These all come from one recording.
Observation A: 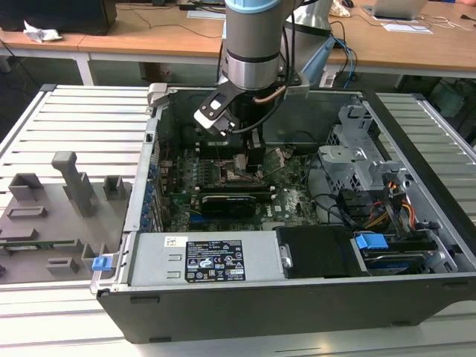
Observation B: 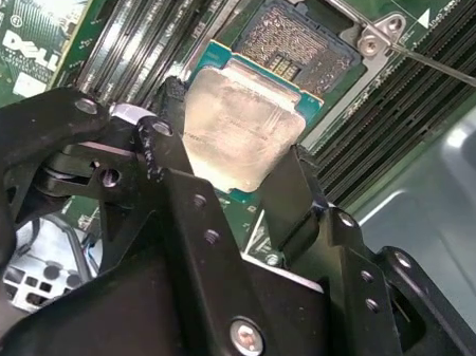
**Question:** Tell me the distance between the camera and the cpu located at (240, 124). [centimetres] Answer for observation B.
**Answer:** around 14.4cm

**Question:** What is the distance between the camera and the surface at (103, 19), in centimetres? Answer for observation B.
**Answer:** around 16.3cm

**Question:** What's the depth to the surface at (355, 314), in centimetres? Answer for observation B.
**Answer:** around 8.3cm

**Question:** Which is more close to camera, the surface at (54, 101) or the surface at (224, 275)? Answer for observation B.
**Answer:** the surface at (224, 275)

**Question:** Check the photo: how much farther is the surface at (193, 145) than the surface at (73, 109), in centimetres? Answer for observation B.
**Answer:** around 5.1cm

